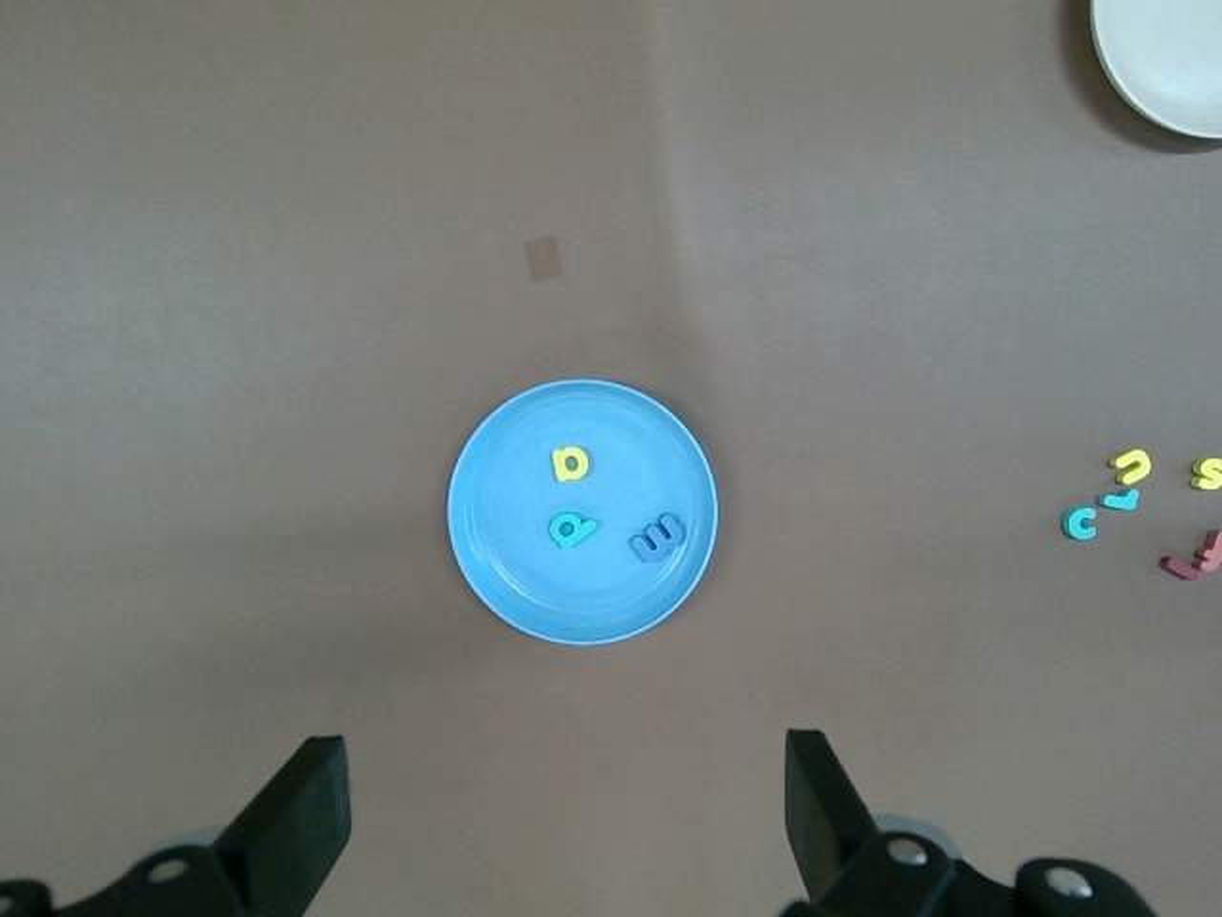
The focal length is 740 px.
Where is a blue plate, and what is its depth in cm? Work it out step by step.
Pixel: (583, 491)
Edge pixels: (449, 511), (716, 511)
Size in pixels = 716 - 449 = 267 px
True size ≈ 19.7 cm
Depth = focal length · true size / size in pixels = 740 · 19.7 / 267 = 54.6 cm
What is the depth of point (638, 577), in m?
0.567
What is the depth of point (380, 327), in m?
0.548
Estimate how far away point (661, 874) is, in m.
0.606
